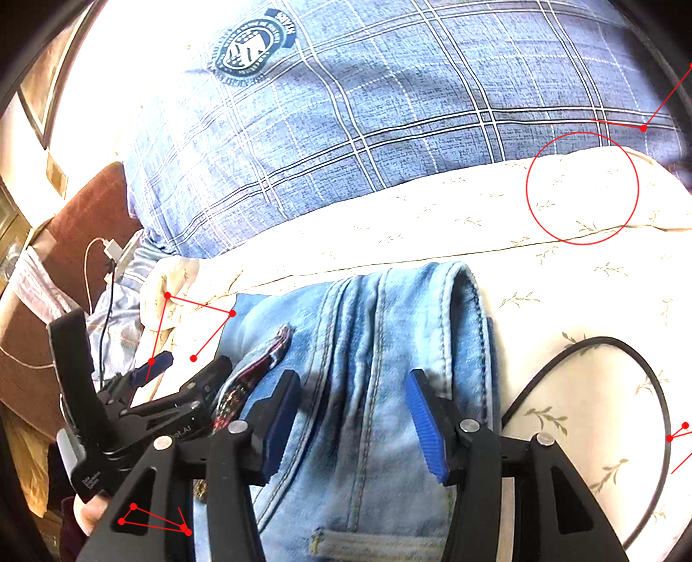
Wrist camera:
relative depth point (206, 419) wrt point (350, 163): -6 inches
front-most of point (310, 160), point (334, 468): Point (334, 468)
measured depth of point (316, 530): 3 inches
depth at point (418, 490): 3 inches
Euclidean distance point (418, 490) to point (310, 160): 14 inches
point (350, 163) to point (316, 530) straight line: 14 inches
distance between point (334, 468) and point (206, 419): 4 inches
